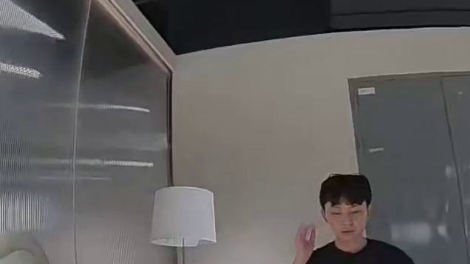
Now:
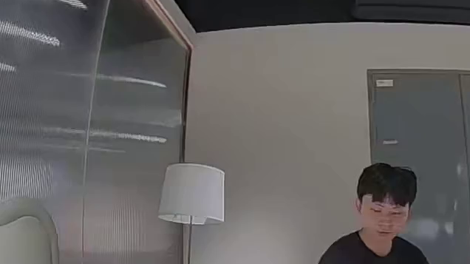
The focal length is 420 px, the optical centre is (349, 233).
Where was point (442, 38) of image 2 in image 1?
[420, 42]
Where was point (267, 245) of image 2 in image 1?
[261, 262]
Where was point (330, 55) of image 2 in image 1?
[310, 68]
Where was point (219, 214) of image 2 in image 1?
[211, 234]
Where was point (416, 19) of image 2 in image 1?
[393, 25]
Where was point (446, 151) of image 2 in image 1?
[433, 154]
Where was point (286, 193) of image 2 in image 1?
[276, 208]
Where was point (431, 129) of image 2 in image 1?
[417, 133]
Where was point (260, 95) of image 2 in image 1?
[243, 112]
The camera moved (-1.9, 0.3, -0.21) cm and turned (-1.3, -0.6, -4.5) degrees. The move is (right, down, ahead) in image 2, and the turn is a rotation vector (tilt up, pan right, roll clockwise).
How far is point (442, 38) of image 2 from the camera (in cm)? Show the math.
Same point in image 1: (420, 42)
Lens distortion: too large to triangulate
Depth ≈ 304.6 cm
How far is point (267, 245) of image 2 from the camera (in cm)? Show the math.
Same point in image 1: (261, 262)
Lens distortion: small
Corrected for the turn = (261, 262) rotated by (1.3, 0.6, 4.5) degrees = (264, 246)
Disparity in x = 264 - 267 = -3 px, too small to triangulate
Depth ≈ 289.8 cm
